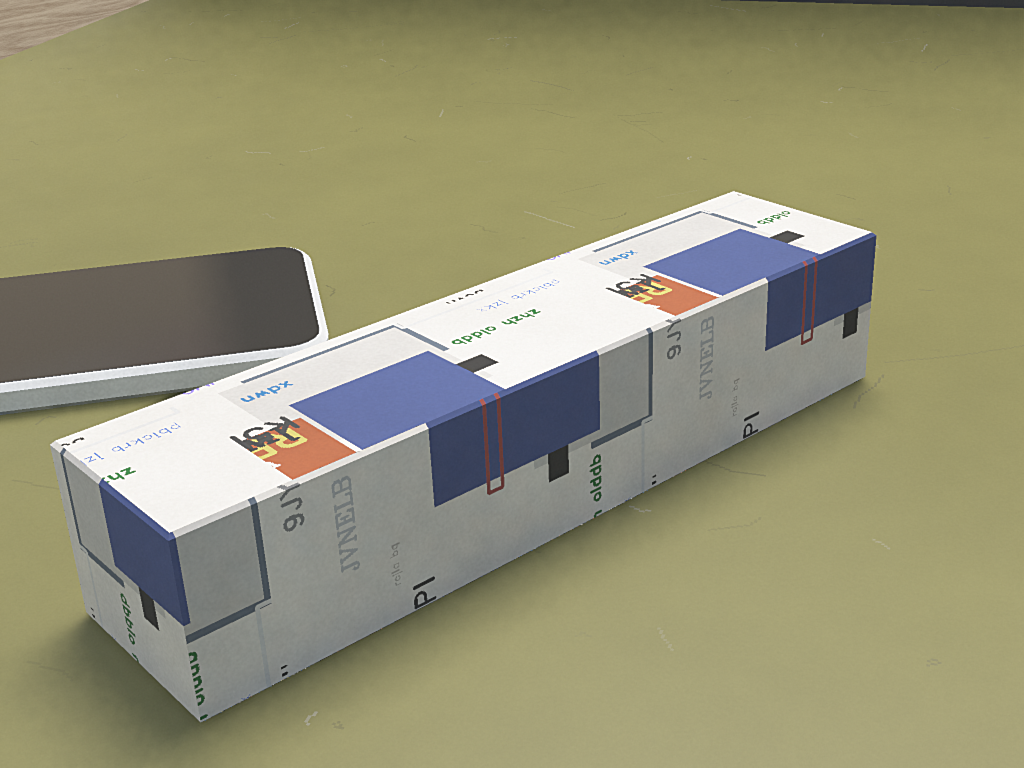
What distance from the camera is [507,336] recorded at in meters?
0.28

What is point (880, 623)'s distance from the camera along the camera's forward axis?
0.25 m

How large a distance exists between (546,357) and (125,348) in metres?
0.13

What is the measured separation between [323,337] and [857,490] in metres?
0.14

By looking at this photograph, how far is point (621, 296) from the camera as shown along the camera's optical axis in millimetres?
292

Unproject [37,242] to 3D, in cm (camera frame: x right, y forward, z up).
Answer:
(-14.8, 44.1, 4.4)

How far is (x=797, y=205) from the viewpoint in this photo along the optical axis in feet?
1.45

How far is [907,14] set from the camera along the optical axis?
2.193 feet

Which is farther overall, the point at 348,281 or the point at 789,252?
the point at 348,281

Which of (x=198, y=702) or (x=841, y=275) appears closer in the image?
(x=198, y=702)

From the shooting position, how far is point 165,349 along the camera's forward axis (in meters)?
0.35

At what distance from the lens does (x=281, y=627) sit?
0.24 metres

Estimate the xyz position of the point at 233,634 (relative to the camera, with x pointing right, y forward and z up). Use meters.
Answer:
(-0.046, 0.232, -0.041)

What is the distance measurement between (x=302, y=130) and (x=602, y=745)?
36.1 cm

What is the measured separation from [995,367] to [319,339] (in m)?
0.16

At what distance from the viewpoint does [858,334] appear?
0.33m

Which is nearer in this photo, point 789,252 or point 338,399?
point 338,399
